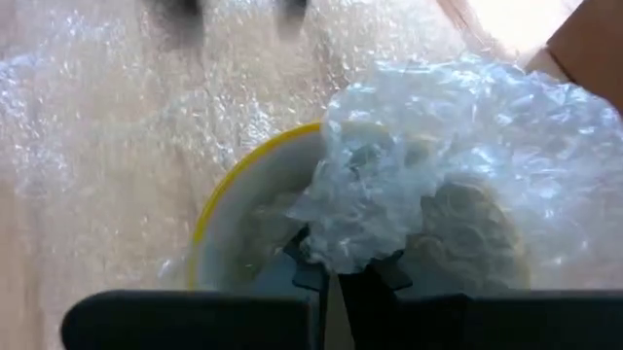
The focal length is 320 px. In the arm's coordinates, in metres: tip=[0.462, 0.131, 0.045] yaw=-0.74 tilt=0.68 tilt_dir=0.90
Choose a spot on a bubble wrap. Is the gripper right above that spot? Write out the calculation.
Bubble wrap: at (137, 111)
Spot straight below the gripper: (338, 246)
Error right in the image ~ -0.122 m
Error up in the image ~ 0.082 m
Image right, in the arm's axes = (cos(yaw), sin(yaw)) = (cos(-0.74), sin(-0.74)) = (0.738, -0.674)
Image up, in the arm's axes = (-sin(yaw), cos(yaw)) = (0.674, 0.738)
Move = error right * image right + error up * image up = -0.122 * (0.738, -0.674) + 0.082 * (0.674, 0.738) = (-0.035, 0.143) m
New position = tip + move = (0.462, 0.131) + (-0.035, 0.143) = (0.427, 0.274) m
Length of the move = sqrt((-0.035)**2 + 0.143**2) = 0.147 m
Lined up (within 0.02 m)? 0.147 >= 0.02, so no
